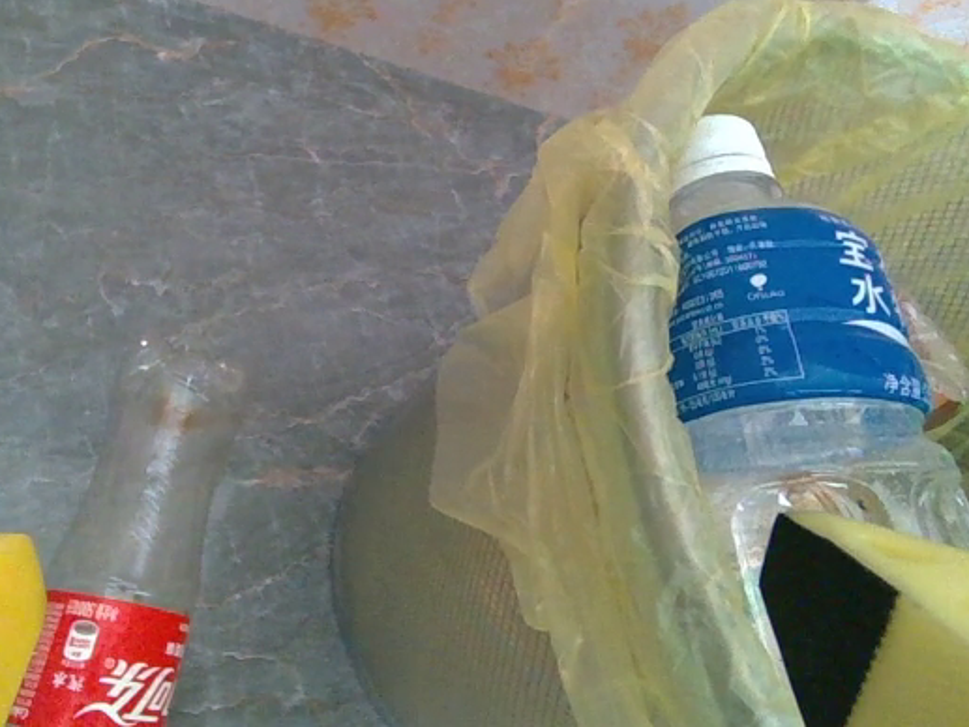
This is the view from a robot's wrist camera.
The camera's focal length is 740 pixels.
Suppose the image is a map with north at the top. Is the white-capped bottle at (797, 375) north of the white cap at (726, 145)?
no
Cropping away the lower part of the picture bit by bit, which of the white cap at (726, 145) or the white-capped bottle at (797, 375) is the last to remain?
the white cap
